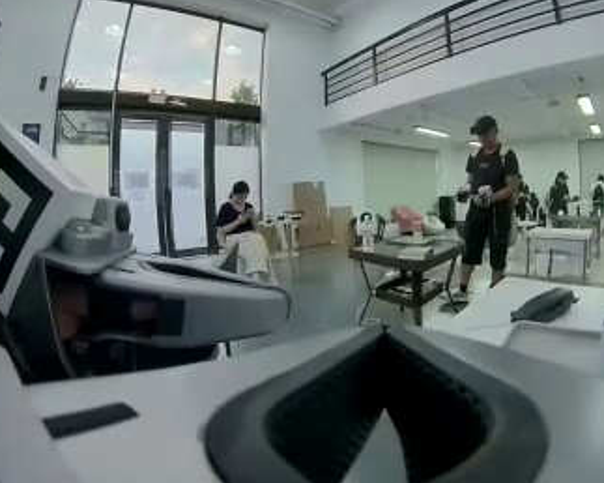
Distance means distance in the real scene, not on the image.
d(the spot at pixel <440, 103>, the spot at pixel <423, 29>): 122 centimeters.
depth order the spot at pixel <191, 88> vs the spot at pixel <440, 103> - farther: The spot at pixel <191, 88>.
camera-to-spot at pixel <401, 197> distance: 666 centimeters.
